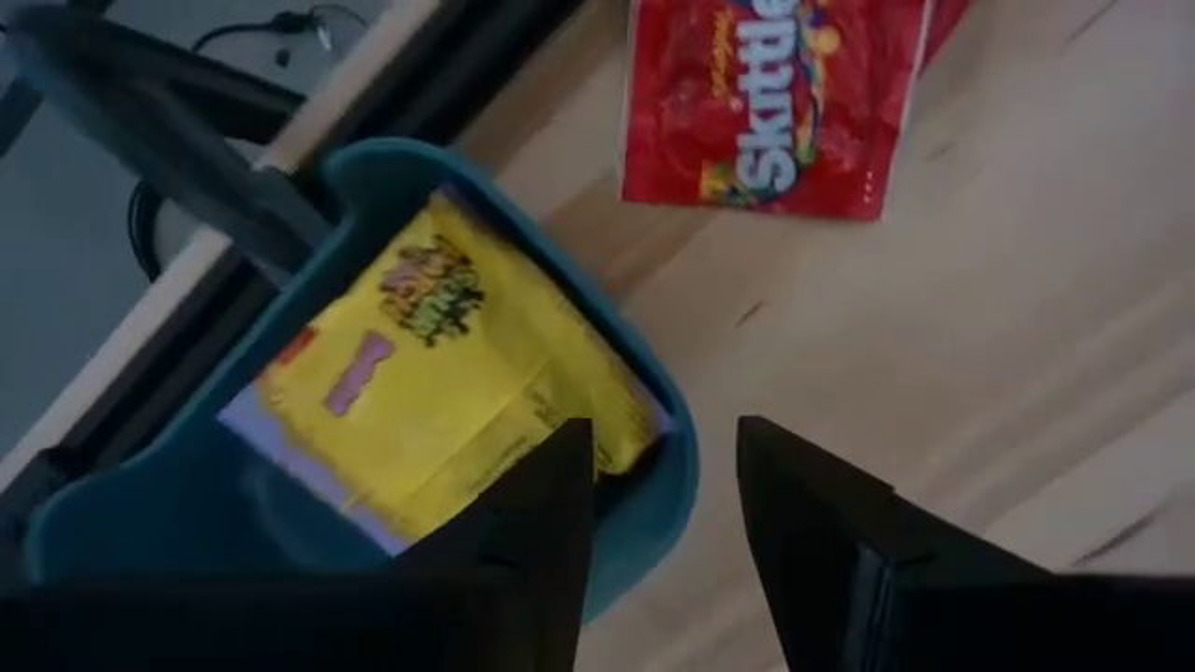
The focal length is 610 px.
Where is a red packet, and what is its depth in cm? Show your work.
Pixel: (794, 94)
Opposite edges: (629, 92), (907, 110)
Size in pixels = √((907 − 629)² + (110 − 92)²) = 279 px
True size ≈ 7.0 cm
Distance from the camera = focal length × true size / size in pixels = 610 × 7.0 / 279 = 15.3 cm
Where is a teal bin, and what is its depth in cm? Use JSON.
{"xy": [643, 514], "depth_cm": 13.3}
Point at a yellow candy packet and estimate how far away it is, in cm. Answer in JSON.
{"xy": [439, 364], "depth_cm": 13.9}
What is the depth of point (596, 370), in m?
0.14
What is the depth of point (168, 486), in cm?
17.1
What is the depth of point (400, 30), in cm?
15.7
